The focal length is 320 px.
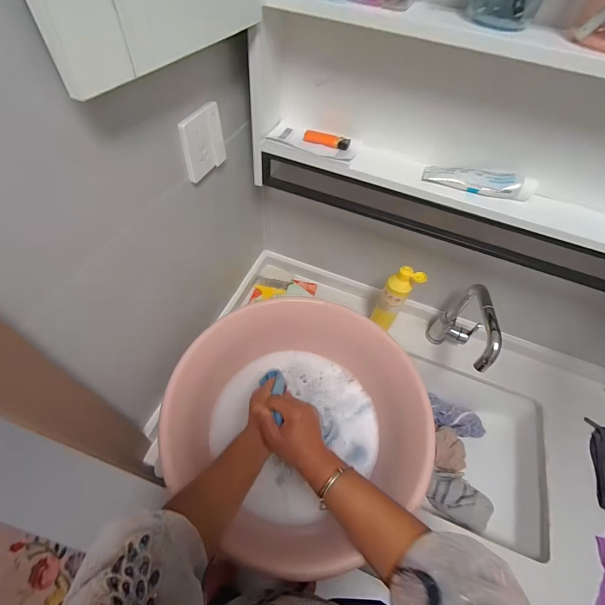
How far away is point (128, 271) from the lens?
1.463 ft

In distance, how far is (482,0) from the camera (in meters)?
0.379

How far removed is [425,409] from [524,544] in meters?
0.396

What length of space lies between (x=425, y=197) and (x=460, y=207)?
59mm

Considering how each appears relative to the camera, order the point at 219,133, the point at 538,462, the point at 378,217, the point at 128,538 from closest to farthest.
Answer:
the point at 128,538 < the point at 219,133 < the point at 378,217 < the point at 538,462

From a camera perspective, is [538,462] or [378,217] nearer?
[378,217]

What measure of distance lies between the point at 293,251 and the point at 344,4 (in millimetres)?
542

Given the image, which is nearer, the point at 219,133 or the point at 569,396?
the point at 219,133

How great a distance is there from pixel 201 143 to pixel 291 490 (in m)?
0.583

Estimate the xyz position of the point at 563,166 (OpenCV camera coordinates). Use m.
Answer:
(0.467, -0.243, 0.578)

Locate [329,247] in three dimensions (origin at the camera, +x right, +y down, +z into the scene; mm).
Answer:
(74, -151, 879)

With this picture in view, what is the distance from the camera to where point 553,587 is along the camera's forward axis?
53.7 centimetres

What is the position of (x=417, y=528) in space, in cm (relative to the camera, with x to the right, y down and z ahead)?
(13.4, 26.6, 36.7)

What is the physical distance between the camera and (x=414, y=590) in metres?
0.320

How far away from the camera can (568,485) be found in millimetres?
628

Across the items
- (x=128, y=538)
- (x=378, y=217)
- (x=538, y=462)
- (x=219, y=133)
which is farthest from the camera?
(x=538, y=462)

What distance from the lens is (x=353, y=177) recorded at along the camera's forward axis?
1.794ft

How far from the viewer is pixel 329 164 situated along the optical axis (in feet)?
1.803

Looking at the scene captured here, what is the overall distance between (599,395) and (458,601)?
71.0cm

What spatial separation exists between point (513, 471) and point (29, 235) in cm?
96.1

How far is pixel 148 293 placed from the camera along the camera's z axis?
0.485 metres

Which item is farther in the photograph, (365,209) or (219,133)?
(365,209)

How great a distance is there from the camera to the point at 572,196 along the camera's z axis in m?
0.583
